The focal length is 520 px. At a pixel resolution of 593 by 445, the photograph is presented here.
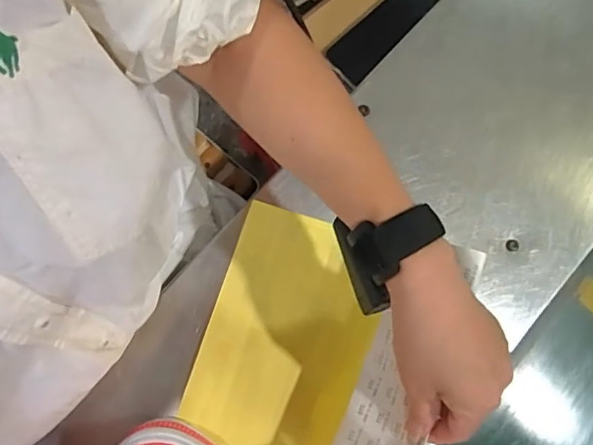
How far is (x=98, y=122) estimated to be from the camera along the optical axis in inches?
9.94

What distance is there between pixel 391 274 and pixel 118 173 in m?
0.16

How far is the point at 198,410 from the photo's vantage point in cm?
43.7

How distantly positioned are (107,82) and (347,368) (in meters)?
0.30

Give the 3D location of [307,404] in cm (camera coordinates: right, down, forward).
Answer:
(1.0, 15.5, 43.4)

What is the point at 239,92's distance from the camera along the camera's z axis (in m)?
0.32

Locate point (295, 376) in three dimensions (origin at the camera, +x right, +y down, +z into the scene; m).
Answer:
(0.000, 0.132, 0.438)

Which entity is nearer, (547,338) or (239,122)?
(239,122)

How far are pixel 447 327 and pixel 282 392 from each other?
0.20m

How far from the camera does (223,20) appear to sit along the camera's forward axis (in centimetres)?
27.4

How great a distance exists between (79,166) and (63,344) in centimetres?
13.4

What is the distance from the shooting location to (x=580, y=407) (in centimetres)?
47.7

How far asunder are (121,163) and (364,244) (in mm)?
139

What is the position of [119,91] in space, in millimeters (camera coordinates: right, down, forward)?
(-86, -64, 260)

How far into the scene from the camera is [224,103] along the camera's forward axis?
34.6 centimetres

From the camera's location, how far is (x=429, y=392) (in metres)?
0.31

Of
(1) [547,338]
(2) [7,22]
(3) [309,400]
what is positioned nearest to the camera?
(2) [7,22]

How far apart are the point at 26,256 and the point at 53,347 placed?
95 millimetres

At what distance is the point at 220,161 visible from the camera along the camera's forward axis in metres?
0.64

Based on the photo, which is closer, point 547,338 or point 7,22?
point 7,22

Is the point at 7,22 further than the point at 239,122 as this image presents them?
No

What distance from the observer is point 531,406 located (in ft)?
1.56

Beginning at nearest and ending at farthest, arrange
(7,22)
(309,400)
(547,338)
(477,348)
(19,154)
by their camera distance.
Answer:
(7,22), (19,154), (477,348), (309,400), (547,338)
